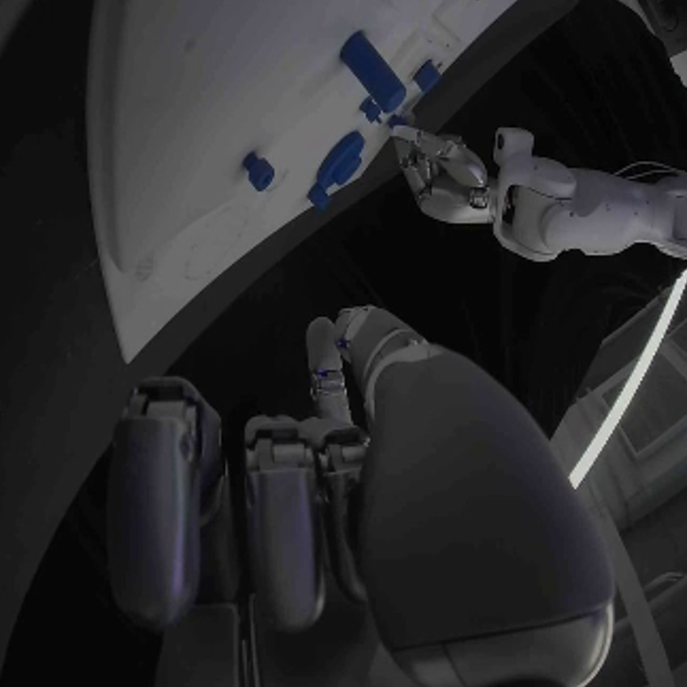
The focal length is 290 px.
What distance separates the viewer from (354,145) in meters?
0.272

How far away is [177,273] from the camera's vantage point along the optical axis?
0.620ft

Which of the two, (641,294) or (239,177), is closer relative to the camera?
(239,177)

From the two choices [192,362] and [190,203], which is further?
[192,362]

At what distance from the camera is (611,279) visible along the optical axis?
84.8 cm

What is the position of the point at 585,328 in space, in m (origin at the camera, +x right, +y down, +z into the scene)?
(1.018, -0.083, 0.929)

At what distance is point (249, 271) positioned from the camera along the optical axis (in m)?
0.350

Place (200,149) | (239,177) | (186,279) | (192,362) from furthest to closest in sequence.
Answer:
1. (192,362)
2. (186,279)
3. (239,177)
4. (200,149)

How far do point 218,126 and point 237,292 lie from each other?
27.8 cm

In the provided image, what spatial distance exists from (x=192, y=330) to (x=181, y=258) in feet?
0.477

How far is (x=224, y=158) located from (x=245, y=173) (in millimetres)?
28

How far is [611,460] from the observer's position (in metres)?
1.330

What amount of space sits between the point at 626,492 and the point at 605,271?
1.402m

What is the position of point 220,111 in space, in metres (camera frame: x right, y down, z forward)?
(-0.051, -0.074, 0.098)

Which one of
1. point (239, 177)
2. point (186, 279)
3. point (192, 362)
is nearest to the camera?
point (239, 177)

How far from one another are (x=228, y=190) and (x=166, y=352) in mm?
187

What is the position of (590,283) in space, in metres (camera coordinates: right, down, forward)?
(0.972, -0.228, 0.863)

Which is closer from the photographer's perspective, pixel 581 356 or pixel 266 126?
pixel 266 126

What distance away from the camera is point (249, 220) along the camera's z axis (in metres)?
0.238

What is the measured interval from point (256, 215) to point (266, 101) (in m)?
0.133

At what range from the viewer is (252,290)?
411 mm

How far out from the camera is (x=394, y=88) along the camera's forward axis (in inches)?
4.89

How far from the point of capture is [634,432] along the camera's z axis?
1.258 meters
